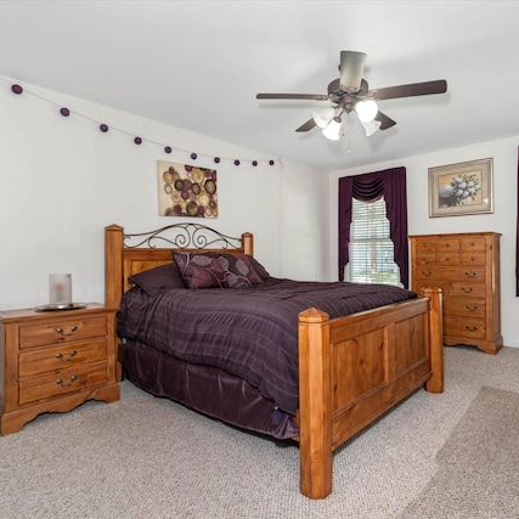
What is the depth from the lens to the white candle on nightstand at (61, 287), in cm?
262.7
